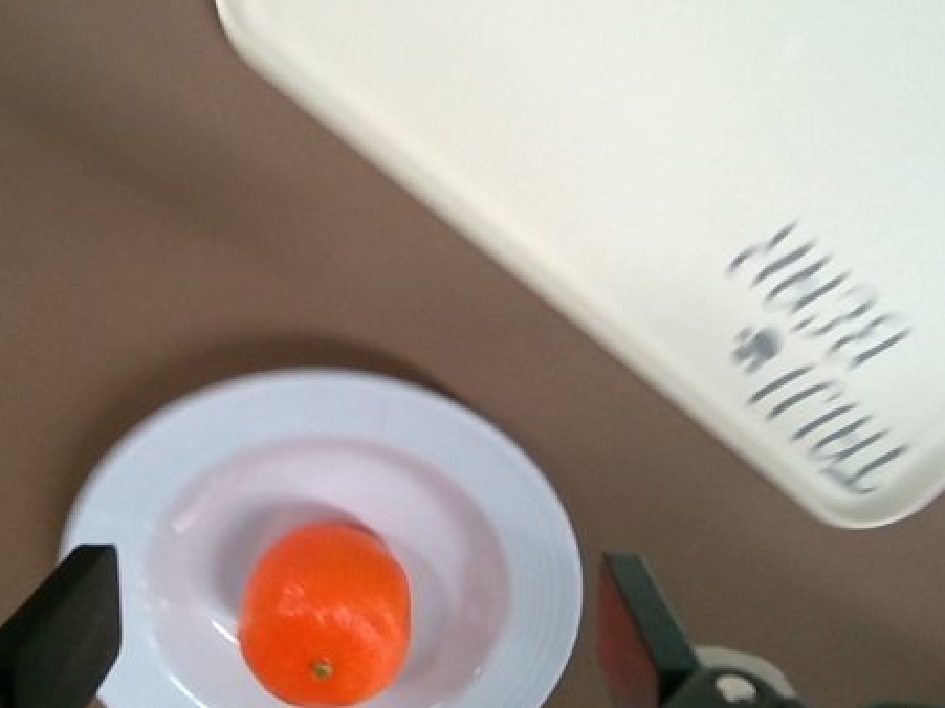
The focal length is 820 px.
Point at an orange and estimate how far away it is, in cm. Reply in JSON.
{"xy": [323, 631], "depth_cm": 32.0}
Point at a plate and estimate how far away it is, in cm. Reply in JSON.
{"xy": [252, 457], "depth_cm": 33.7}
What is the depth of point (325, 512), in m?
0.36
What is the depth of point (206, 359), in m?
0.34
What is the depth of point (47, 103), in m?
0.31
